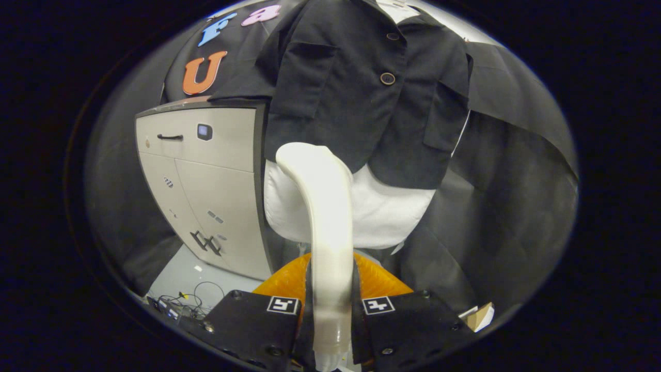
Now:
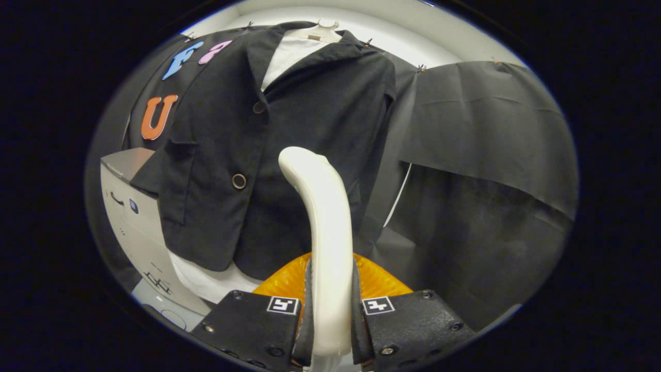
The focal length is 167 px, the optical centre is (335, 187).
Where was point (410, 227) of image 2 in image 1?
[469, 169]
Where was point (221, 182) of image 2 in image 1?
[373, 79]
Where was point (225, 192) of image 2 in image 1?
[378, 88]
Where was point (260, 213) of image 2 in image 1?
[408, 111]
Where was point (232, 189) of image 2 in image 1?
[384, 86]
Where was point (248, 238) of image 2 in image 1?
[393, 135]
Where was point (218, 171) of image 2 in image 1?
[368, 70]
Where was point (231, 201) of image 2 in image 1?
[383, 96]
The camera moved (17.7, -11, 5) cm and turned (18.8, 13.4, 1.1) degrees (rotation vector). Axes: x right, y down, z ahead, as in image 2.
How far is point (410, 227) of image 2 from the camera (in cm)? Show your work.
Match in image 1: (469, 169)
Lens distortion: too large to triangulate
Depth by eye ≈ 78.2 cm
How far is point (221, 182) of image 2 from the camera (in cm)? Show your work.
Match in image 1: (373, 79)
Lens distortion: too large to triangulate
Depth by eye ≈ 21.4 cm
